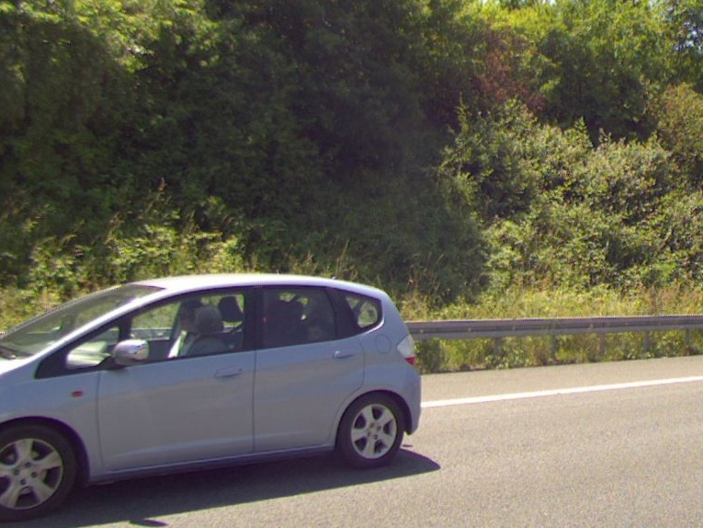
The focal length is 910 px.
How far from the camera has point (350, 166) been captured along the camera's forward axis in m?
24.2

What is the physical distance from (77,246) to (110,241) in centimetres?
58

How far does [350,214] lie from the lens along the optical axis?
20819 mm

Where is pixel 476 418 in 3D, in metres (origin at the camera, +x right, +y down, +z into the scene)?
(1.32, 1.57, 9.51)

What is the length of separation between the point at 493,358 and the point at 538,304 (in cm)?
219

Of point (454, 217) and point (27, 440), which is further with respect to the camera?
point (454, 217)

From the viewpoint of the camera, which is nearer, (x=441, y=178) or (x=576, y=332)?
(x=576, y=332)

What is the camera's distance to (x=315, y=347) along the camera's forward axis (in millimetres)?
7011

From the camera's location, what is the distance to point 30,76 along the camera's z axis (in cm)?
1794

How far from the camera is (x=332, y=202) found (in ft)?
71.5

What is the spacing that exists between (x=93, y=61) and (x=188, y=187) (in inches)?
109

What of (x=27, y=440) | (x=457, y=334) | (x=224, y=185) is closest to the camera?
(x=27, y=440)

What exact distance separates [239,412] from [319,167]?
1606 centimetres

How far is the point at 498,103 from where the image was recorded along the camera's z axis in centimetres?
2754

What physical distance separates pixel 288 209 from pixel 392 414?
12668 mm

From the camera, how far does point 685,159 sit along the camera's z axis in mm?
28359

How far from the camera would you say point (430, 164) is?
24140mm

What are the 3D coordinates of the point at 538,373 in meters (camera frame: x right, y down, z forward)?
(2.90, 1.64, 13.89)

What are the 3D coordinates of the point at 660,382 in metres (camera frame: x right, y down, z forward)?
(4.44, 1.65, 12.61)

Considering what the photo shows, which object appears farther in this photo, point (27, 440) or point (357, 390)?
point (357, 390)

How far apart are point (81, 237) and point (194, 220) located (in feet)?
7.75

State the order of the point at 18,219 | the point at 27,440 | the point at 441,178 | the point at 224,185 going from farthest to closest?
the point at 441,178
the point at 224,185
the point at 18,219
the point at 27,440

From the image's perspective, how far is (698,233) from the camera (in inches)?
943
